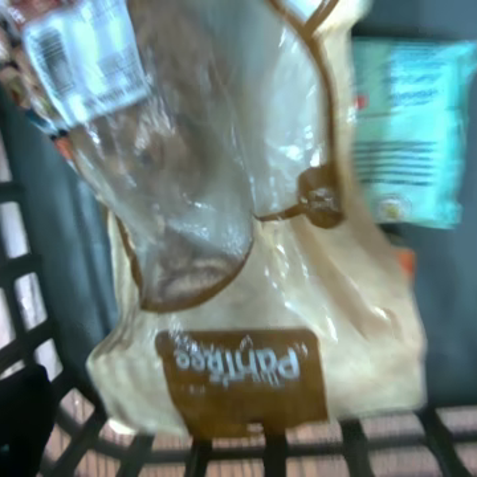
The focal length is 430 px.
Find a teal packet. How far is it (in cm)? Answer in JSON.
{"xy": [415, 74], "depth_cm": 16.4}
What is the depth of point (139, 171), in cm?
17.2
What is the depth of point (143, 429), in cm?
21.4
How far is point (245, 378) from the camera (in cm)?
17.9
